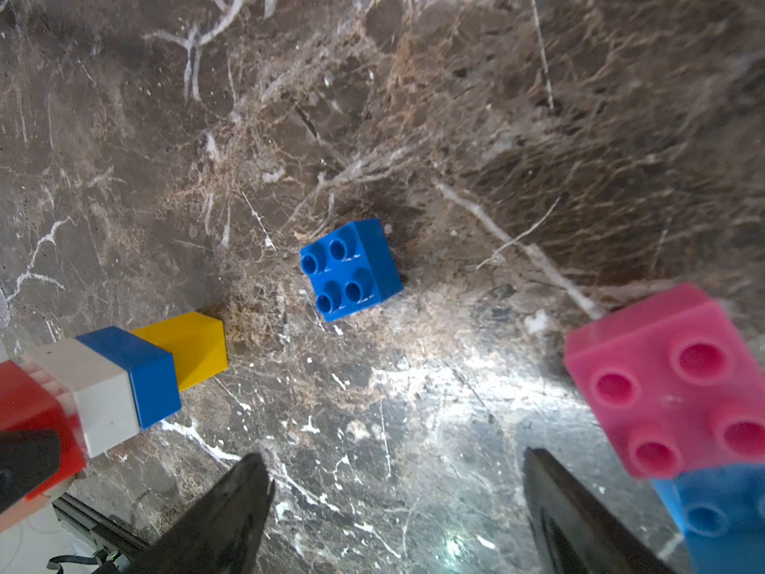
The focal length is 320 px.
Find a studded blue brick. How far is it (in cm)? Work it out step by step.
Position in the image: (347, 264)
Endpoints: (311, 282), (390, 253)
Apparent size = √((390 - 311)² + (282 - 253)²) = 84 px
Actual size ≈ 3.6 cm
Distance = focal length · actual size / apparent size = 320 · 3.6 / 84 = 13.7 cm
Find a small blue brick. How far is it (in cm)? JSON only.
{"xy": [752, 517], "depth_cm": 8.3}
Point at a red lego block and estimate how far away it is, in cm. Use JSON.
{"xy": [685, 403], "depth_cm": 6.9}
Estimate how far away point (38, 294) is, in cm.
36.0
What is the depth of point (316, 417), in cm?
18.6
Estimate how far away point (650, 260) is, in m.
0.098
